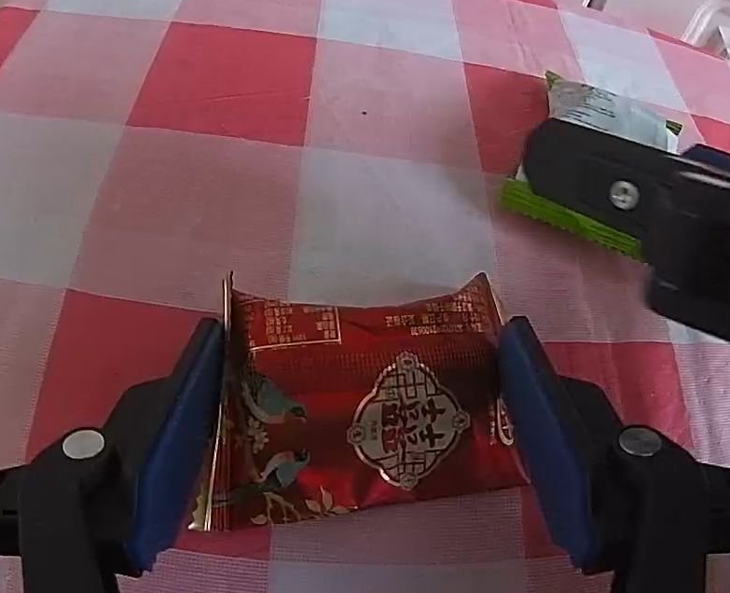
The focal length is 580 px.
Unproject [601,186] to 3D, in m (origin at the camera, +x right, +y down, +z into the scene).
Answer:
(0.050, -0.022, 0.111)

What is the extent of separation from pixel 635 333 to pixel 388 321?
82 mm

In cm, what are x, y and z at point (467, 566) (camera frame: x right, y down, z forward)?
(2.2, 6.0, 11.5)

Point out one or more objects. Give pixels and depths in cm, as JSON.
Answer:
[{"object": "red wrapper", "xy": [367, 404], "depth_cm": 11.2}, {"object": "bench", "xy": [144, 166], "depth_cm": 15.1}]

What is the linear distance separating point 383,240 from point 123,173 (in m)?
0.07

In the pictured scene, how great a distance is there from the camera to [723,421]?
0.14m

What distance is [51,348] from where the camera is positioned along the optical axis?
0.12m

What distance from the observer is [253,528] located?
0.367 feet

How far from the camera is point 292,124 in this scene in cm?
16.9

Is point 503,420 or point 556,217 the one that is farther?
point 556,217

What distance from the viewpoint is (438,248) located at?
6.16 inches

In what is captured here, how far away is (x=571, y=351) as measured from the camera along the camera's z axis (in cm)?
14.8

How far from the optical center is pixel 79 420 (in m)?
0.11

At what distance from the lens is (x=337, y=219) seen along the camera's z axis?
155 millimetres

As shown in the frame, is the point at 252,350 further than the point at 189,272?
No

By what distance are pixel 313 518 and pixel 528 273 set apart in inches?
3.49

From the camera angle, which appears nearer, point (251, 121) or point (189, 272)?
point (189, 272)

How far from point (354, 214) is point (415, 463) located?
0.07m
